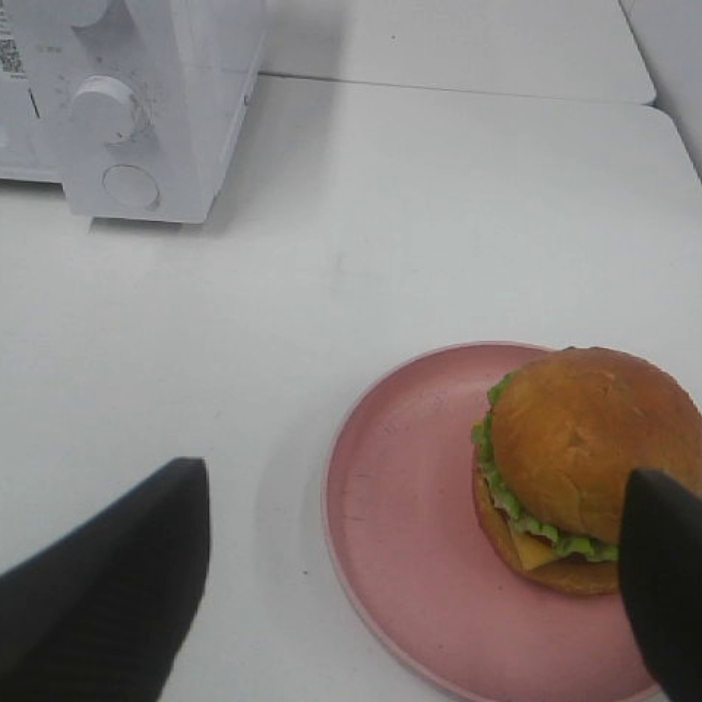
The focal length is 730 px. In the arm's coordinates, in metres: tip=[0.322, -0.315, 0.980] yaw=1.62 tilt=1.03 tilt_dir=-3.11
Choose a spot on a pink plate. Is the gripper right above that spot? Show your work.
Pink plate: pixel (424, 543)
Going straight down, the gripper lands: below the image
Error right in the image ≈ 0.010 m
Error up in the image ≈ 0.094 m
Image right, in the arm's axes = (cos(yaw), sin(yaw)) = (cos(1.62), sin(1.62)) = (-0.049, 0.999)
Image up, in the arm's axes = (-sin(yaw), cos(yaw)) = (-0.999, -0.049)
Move = error right × image right + error up × image up = 0.010 × (-0.049, 0.999) + 0.094 × (-0.999, -0.049) = (-0.094, 0.005) m
New position = tip + move = (0.322, -0.315) + (-0.094, 0.005) = (0.228, -0.310) m
Distance to move = √((-0.094)² + 0.005²) = 0.094 m
Lined up (within 0.02 m)? 0.094 ≥ 0.02, so no
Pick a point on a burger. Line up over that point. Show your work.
Burger: pixel (593, 459)
Going straight down, the gripper lands: below the image
Error right in the image ≈ 0.071 m
Error up in the image ≈ 0.095 m
Image right, in the arm's axes = (cos(yaw), sin(yaw)) = (cos(1.62), sin(1.62)) = (-0.049, 0.999)
Image up, in the arm's axes = (-sin(yaw), cos(yaw)) = (-0.999, -0.049)
Move = error right × image right + error up × image up = 0.071 × (-0.049, 0.999) + 0.095 × (-0.999, -0.049) = (-0.098, 0.066) m
New position = tip + move = (0.322, -0.315) + (-0.098, 0.066) = (0.224, -0.249) m
Distance to move = √((-0.098)² + 0.066²) = 0.118 m
Lined up before the move (within 0.02 m)? 0.118 ≥ 0.02, so no
